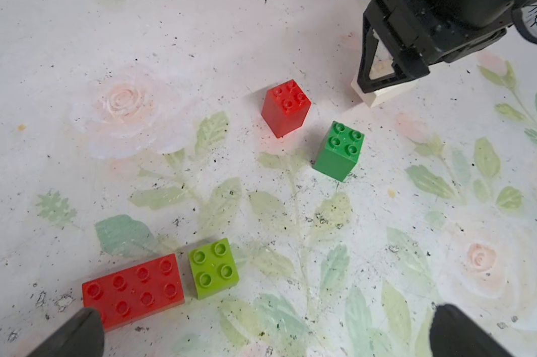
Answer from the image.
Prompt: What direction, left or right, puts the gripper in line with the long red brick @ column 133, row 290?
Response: left

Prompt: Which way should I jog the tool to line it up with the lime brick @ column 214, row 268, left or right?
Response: left

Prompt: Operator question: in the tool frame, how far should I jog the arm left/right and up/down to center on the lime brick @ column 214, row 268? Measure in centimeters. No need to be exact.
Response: left: 4 cm and down: 10 cm

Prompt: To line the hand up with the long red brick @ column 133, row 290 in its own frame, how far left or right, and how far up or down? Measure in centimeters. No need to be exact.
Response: left: 9 cm and down: 11 cm

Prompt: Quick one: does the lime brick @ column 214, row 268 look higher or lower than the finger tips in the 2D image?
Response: higher

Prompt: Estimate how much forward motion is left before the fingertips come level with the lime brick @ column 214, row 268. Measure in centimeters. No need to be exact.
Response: approximately 12 cm

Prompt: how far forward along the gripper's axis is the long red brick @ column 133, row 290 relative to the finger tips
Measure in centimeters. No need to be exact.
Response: approximately 10 cm

